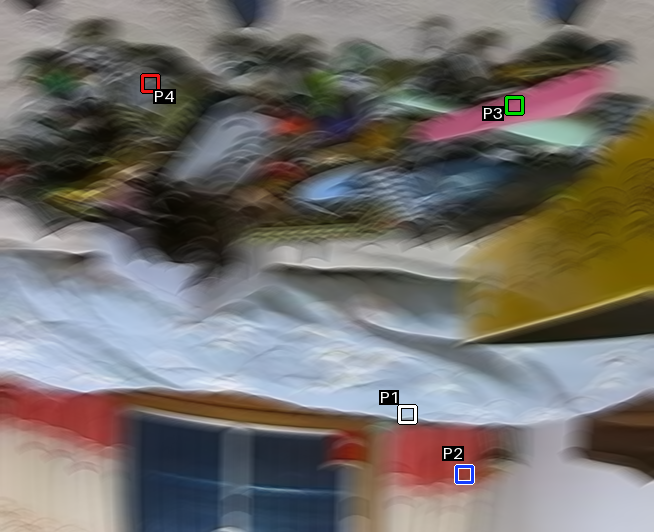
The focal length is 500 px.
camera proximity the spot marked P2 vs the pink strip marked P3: The pink strip marked P3
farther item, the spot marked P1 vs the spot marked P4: The spot marked P1
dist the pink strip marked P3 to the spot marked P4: 16.1 cm
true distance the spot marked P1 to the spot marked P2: 184.2 cm
